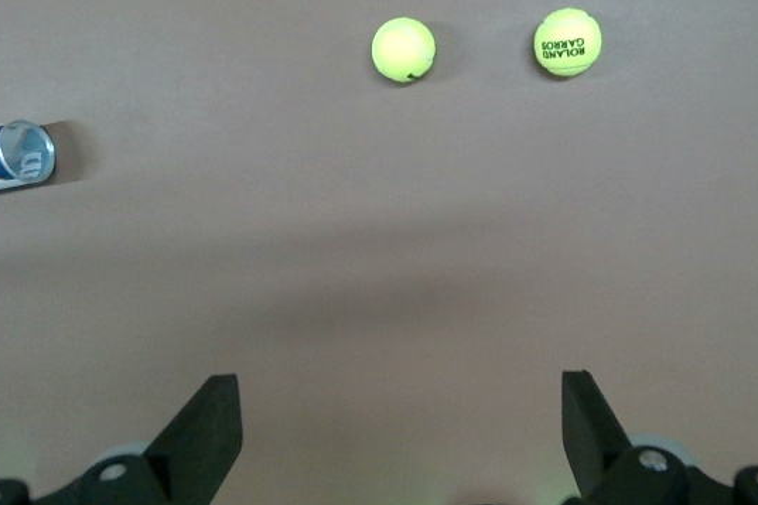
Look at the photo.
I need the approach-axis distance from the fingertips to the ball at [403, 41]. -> 0.418 m in the pointing direction.
